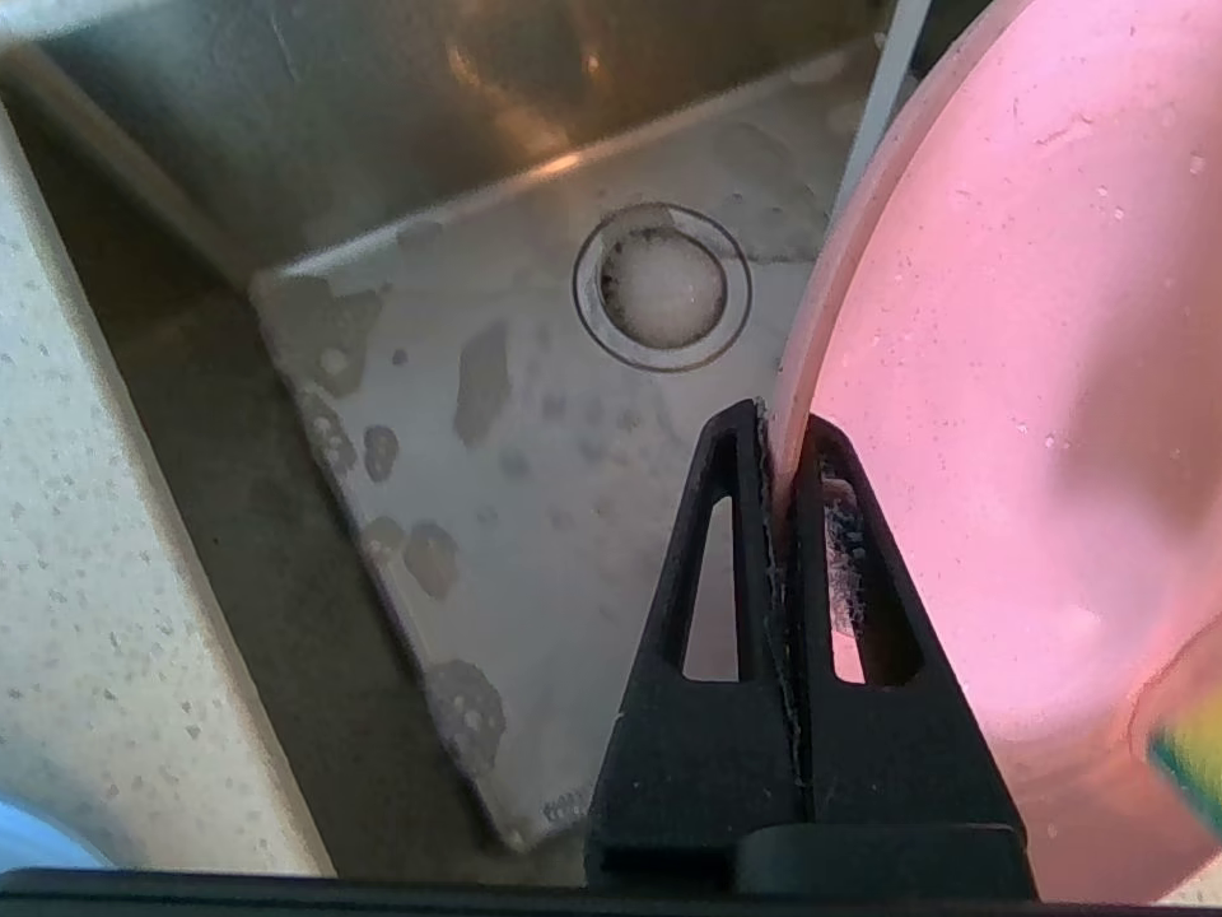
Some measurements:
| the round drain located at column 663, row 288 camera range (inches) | 22 |
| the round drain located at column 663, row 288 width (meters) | 0.12 |
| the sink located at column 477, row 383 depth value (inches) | 20 |
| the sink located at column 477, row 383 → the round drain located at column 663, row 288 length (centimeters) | 14 |
